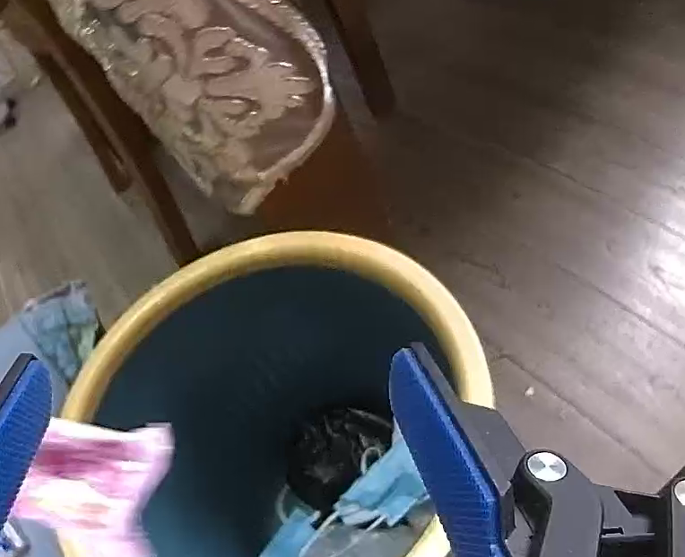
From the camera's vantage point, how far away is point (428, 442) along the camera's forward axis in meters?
0.105

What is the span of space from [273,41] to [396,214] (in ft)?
1.568

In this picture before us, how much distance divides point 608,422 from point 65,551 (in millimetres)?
465

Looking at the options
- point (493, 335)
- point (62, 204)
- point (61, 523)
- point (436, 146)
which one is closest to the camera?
point (61, 523)

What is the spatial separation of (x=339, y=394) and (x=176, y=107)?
28.4 centimetres

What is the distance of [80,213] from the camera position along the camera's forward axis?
94.9 cm

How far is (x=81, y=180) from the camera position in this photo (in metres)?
1.020

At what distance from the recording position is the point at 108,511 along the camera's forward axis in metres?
0.188

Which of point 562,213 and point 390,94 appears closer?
point 562,213

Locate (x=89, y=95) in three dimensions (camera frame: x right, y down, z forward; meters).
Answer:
(-0.269, -0.197, 0.526)

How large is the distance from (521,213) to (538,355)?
0.190 meters

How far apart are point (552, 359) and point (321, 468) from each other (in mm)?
253

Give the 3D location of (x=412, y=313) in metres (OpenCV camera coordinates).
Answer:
(0.041, 0.020, 0.320)

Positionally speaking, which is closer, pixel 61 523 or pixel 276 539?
pixel 61 523

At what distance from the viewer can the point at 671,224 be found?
1.869 feet

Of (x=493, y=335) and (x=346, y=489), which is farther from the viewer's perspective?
(x=493, y=335)

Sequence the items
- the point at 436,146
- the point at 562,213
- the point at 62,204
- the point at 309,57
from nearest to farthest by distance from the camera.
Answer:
the point at 309,57, the point at 562,213, the point at 436,146, the point at 62,204

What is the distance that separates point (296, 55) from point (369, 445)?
0.343 m

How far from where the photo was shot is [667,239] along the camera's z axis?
0.562 metres

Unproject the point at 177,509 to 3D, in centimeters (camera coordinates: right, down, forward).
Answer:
(-11.9, 18.2, 38.7)

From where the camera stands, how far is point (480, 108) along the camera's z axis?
2.558 feet

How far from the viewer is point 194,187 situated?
0.883 metres

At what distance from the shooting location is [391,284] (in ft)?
1.061
